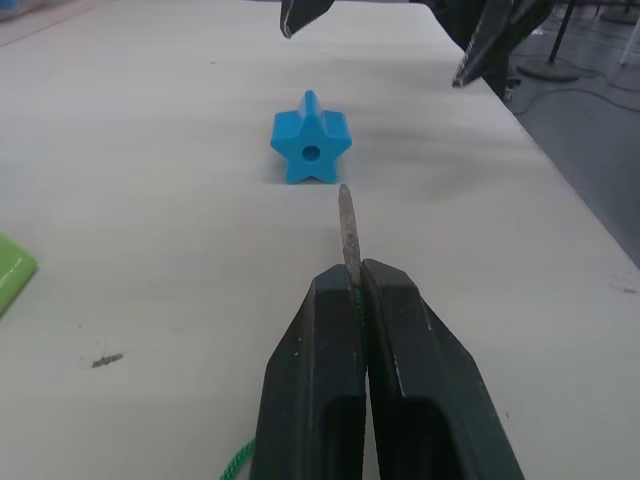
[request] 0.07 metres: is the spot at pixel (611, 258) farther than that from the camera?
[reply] Yes
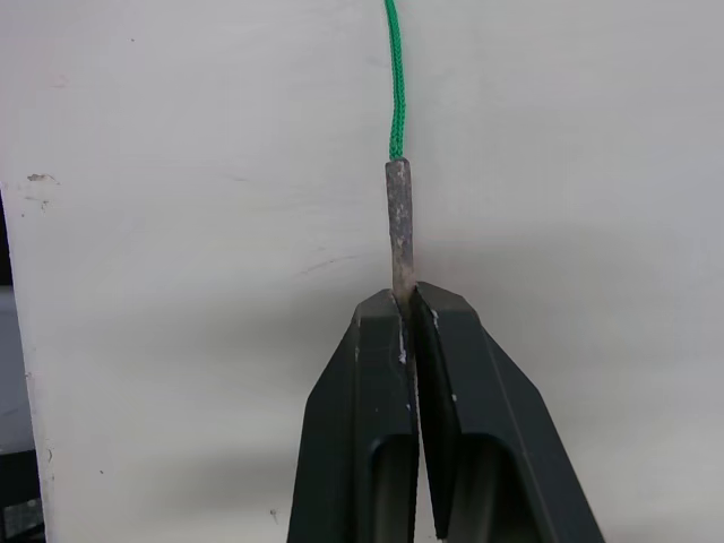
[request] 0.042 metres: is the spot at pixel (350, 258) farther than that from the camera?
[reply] Yes
